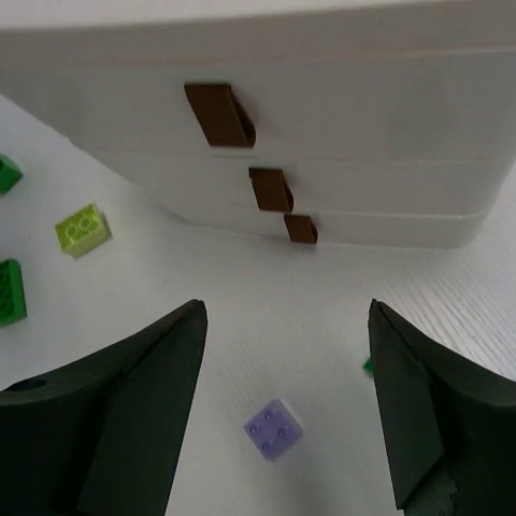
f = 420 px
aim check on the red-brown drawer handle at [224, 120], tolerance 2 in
Yes

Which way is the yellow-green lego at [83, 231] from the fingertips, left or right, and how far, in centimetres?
left: 21.2

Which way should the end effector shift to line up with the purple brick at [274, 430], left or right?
left

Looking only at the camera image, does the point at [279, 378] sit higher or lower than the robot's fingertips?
Lower

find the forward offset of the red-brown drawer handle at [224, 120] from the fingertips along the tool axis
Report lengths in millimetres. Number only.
81

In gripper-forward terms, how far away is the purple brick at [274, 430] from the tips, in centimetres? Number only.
2.2

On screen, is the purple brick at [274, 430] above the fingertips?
No

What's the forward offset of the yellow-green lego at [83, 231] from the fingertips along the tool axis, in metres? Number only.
0.201

